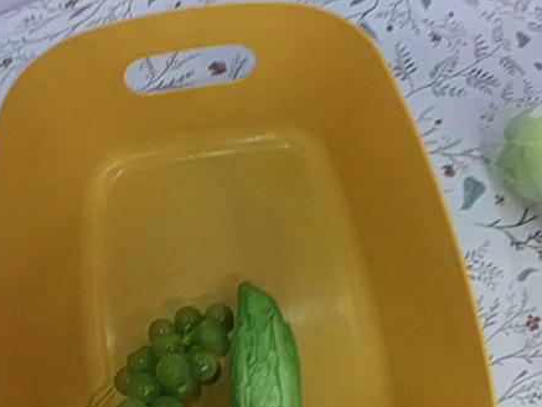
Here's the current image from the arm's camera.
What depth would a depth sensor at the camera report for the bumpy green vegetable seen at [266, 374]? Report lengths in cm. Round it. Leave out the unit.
21
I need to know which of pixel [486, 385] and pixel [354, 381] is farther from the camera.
pixel [354, 381]
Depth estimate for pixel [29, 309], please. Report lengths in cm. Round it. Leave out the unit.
19
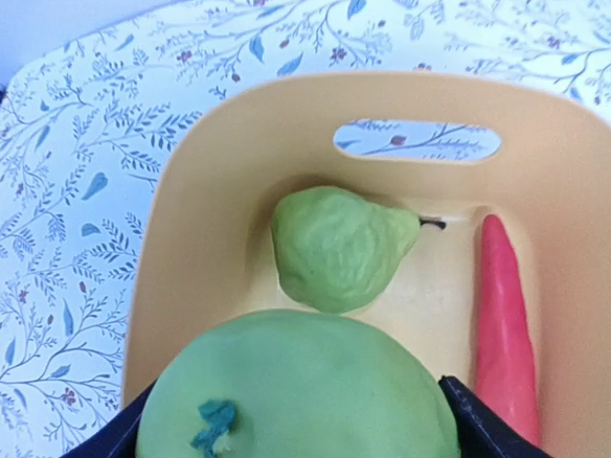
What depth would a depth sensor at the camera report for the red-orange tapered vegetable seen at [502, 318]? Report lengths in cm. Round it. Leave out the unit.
17
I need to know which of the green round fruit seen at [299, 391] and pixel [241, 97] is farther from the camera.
pixel [241, 97]
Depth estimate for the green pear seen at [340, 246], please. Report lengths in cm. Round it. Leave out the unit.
17
